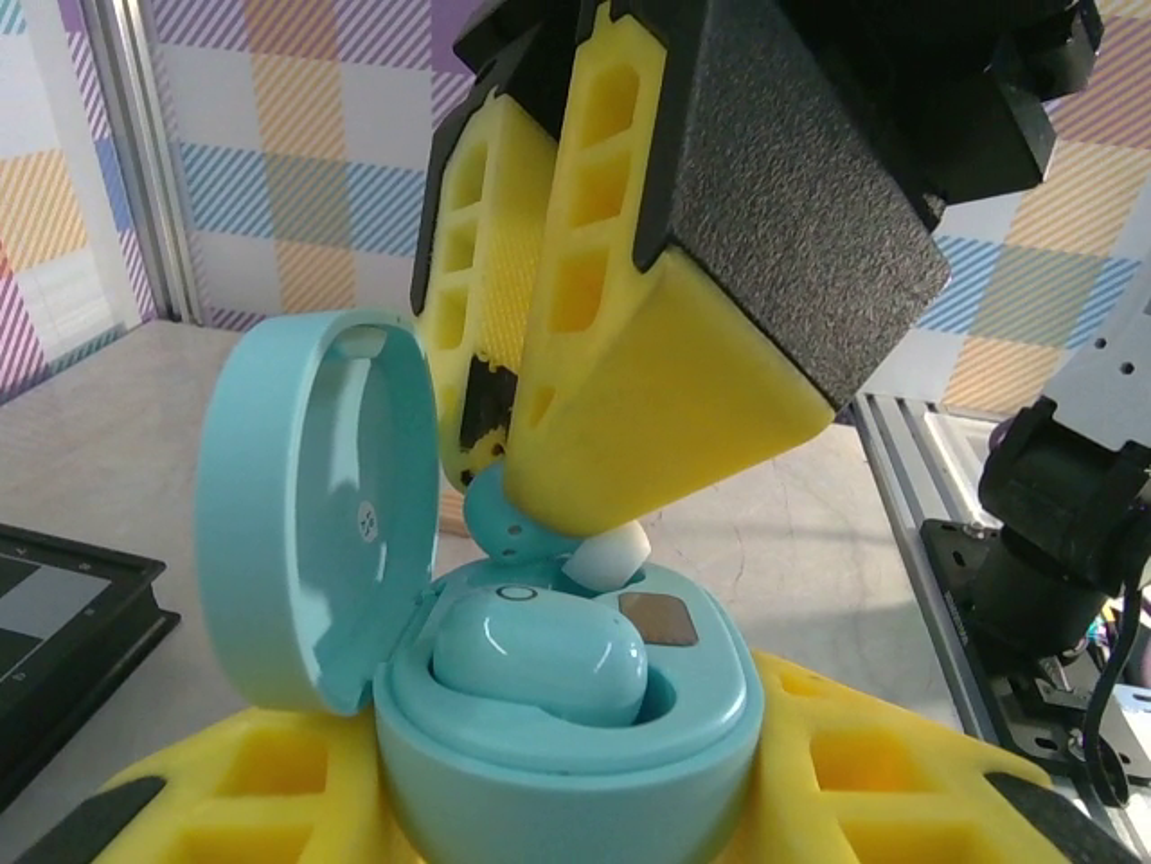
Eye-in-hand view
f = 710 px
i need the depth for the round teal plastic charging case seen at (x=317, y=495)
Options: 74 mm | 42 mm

74 mm

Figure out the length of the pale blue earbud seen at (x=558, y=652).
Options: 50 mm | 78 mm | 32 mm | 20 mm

20 mm

